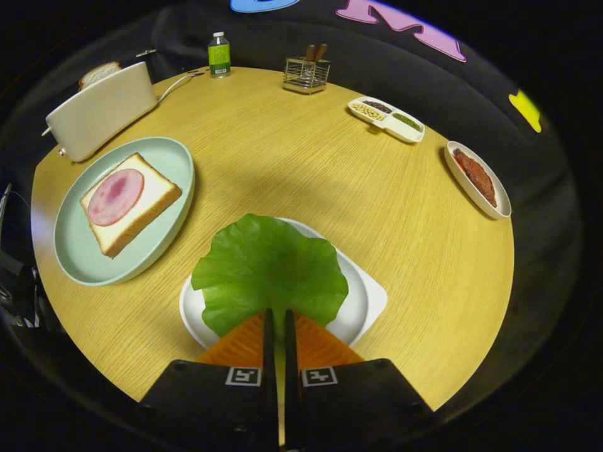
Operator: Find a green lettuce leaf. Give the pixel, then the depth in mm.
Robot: (269, 270), 148 mm
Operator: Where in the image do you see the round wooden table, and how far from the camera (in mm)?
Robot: (315, 182), 236 mm
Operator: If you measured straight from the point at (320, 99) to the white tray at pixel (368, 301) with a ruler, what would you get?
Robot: ~434 mm
